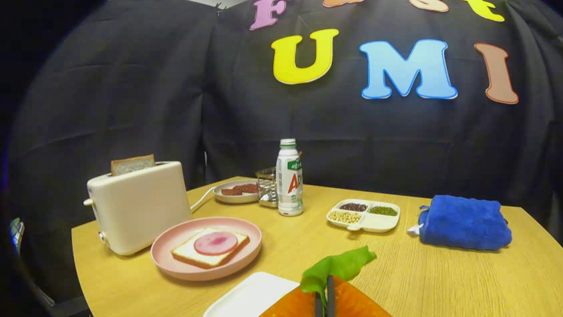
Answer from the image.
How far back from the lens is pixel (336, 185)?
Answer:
The camera depth at pixel (336, 185) is 79.7 cm.
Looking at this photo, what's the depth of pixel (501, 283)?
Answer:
The image puts pixel (501, 283) at a depth of 14.0 cm.
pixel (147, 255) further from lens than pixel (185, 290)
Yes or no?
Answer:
yes
